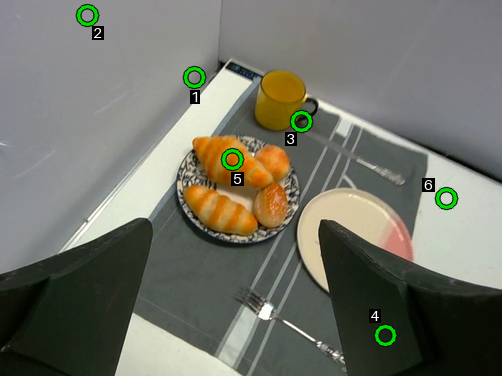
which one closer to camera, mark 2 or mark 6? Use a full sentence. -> Of mark 2 and mark 6, the shallower in depth is mark 2.
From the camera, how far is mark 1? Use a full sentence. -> Mark 1 lies at roughly 663 mm from the camera.
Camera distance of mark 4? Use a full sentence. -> Mark 4 sits 78 mm from the camera.
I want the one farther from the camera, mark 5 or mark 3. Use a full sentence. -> Comparing mark 3 and mark 5, the more distant object is mark 3.
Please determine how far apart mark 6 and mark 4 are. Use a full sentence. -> distance from mark 6 to mark 4 is roughly 655 mm
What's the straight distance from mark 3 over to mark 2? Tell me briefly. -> Straight-line distance, mark 3 to mark 2: 431 mm.
